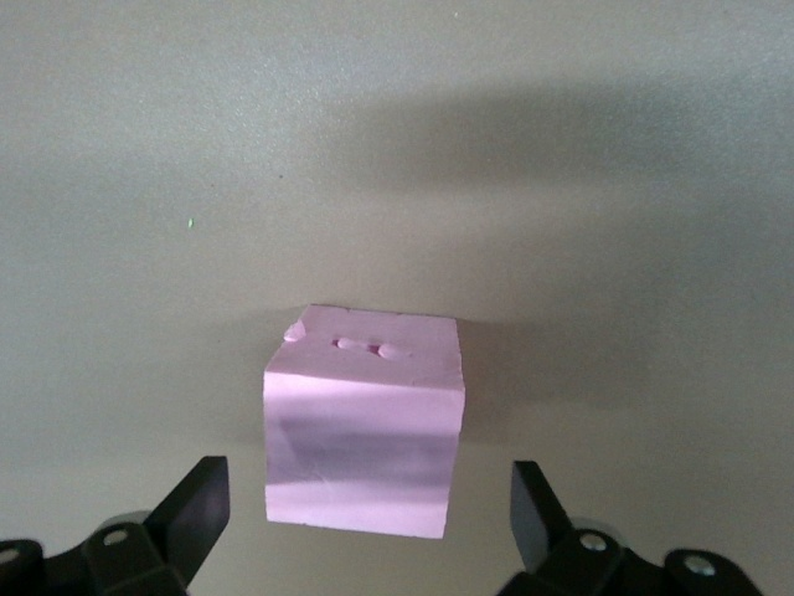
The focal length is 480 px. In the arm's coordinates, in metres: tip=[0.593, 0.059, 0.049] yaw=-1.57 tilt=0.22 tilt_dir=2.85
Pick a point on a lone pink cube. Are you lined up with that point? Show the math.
Lone pink cube: at (362, 422)
Going straight down, the gripper lands at: (370, 485)
Error right in the picture ≈ -0.001 m
Error up in the picture ≈ 0.027 m
Picture right, in the arm's axes = (cos(yaw), sin(yaw)) = (cos(-1.57), sin(-1.57)) = (0.001, -1.000)
Picture up, in the arm's axes = (-sin(yaw), cos(yaw)) = (1.000, 0.001)
Move = error right × picture right + error up × picture up = -0.001 × (0.001, -1.000) + 0.027 × (1.000, 0.001) = (0.027, 0.001) m
New position = tip + move = (0.593, 0.059) + (0.027, 0.001) = (0.620, 0.060) m
Length of the move = √(0.027² + 0.001²) = 0.027 m
Lined up (within 0.02 m)? 0.027 ≥ 0.02, so no
